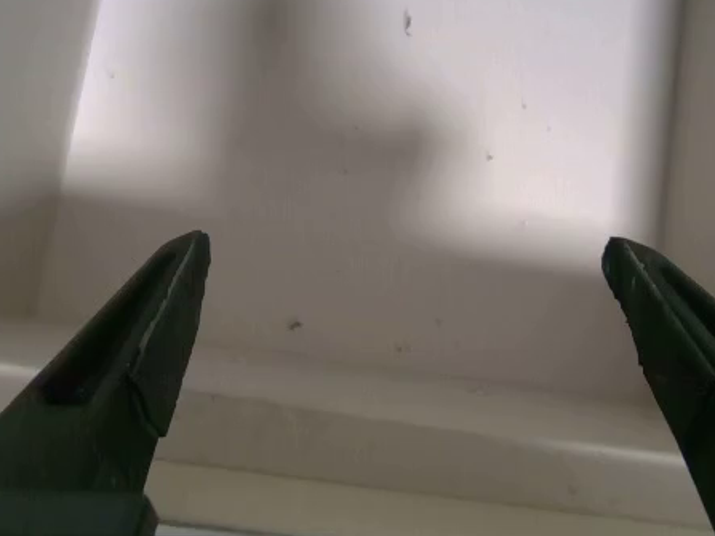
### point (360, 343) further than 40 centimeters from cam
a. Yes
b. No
b

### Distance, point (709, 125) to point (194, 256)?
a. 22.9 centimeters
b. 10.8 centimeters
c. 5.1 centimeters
a

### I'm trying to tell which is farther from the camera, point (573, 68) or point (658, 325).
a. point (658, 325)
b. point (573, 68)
b

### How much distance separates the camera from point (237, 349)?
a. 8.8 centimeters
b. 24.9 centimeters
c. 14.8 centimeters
b

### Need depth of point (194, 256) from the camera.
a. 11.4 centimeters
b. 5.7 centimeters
a

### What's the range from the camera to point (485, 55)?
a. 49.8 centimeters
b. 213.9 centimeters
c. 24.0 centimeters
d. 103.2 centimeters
c

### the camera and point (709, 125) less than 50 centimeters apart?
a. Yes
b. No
a

